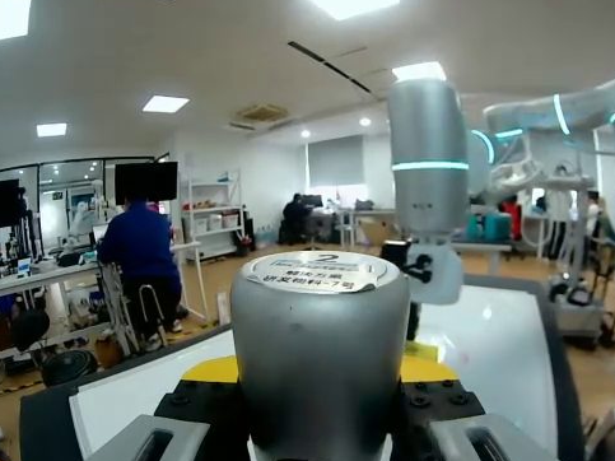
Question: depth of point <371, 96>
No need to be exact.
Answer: 3.7 metres.

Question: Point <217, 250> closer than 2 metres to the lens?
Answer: nope

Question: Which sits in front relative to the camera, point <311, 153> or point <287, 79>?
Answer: Point <287, 79>, I think.

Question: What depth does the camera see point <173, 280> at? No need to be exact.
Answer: That's 1.6 metres.

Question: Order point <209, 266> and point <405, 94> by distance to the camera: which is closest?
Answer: Point <405, 94> is the nearer one.

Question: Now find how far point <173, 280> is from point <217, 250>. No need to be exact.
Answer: ~3.6 metres

